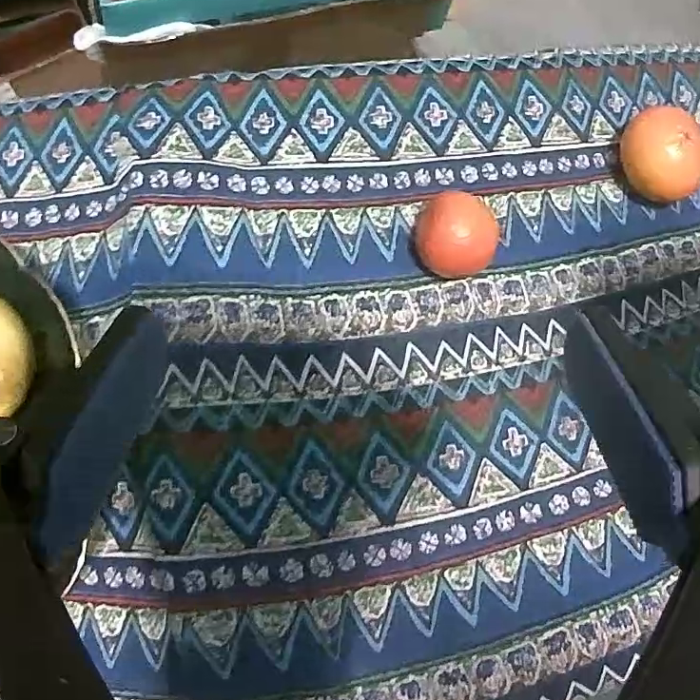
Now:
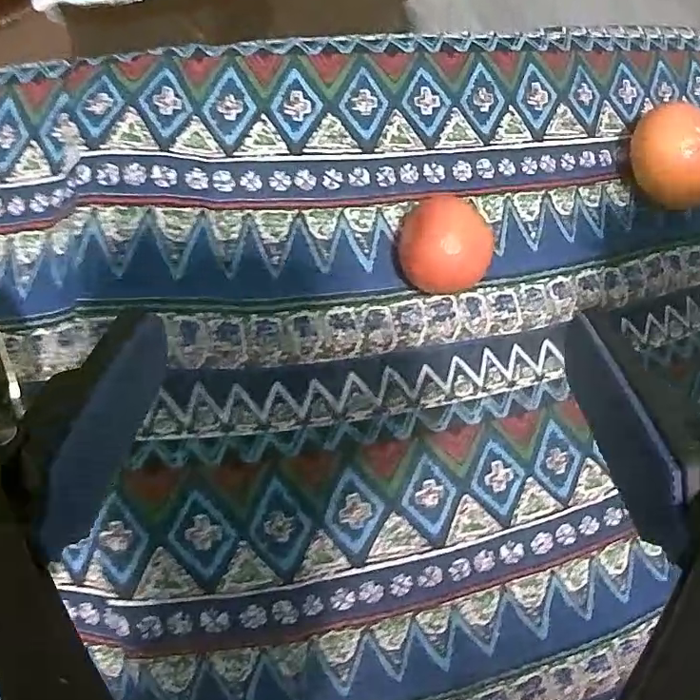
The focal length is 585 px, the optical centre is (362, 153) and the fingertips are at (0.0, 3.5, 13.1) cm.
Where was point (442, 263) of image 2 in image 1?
[454, 250]
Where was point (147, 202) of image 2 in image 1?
[194, 202]
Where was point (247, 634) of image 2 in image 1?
[286, 588]
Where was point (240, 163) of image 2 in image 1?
[274, 170]
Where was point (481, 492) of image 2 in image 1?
[499, 456]
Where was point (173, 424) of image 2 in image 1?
[219, 392]
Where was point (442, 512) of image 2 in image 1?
[464, 474]
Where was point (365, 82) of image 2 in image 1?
[381, 99]
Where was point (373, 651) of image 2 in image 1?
[404, 607]
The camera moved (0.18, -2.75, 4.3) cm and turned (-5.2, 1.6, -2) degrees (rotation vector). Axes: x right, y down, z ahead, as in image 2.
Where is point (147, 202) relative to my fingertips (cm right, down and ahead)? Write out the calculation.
In image 1: (194, 202)
Lens distortion: small
With the camera's turn undone = (194, 202) rotated by (5.2, -1.6, 2) degrees = (176, 143)
Parallax in y = 143 − 202 = -59 px
Pixels from centre = 143 − 153 = -10 px
Depth = (focal length × move down − pixels from centre × move ahead) ÷ parallax = (585 × (-2.75) − (-10) × 4.3) ÷ (-59) = (-1608.75 − (-43)) ÷ (-59) = -1565.75 ÷ (-59) = 26.5 cm
Right of the camera ≈ -10.3 cm
Down from the camera ≈ 2.3 cm
From the fingertips = (right, down, depth) − fingertips = (-10.3, 2.3, 26.5) − (0.0, 3.5, 13.1) = (-10.3, -1.2, 13.4) cm
If I closed now, would that point be between the fingertips? no
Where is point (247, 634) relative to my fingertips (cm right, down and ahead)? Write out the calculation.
In image 1: (286, 588)
Lens distortion: too large to triangulate
Estimated depth ≈ 17.9 cm
Right of the camera ≈ -4.8 cm
Down from the camera ≈ 20.1 cm
From the fingertips = (right, down, depth) − fingertips = (-4.8, 20.1, 17.9) − (0.0, 3.5, 13.1) = (-4.8, 16.6, 4.8) cm
If I closed now, would that point be between the fingertips? no
